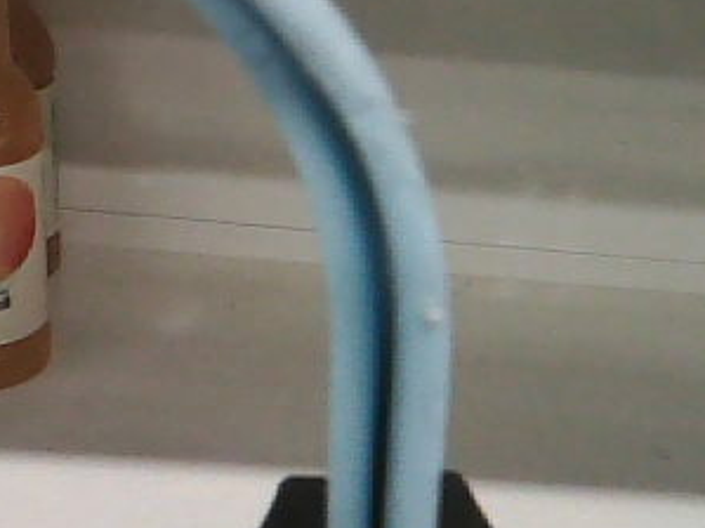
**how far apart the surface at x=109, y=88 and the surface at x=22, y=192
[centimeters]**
About 13.9 cm

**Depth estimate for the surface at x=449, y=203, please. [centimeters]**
About 64.6 cm

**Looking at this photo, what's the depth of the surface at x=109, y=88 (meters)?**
About 0.591 m

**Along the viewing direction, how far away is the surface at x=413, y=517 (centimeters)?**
About 9.5 cm

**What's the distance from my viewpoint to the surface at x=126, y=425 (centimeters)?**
About 48.2 cm

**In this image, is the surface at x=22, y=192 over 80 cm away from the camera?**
Nope

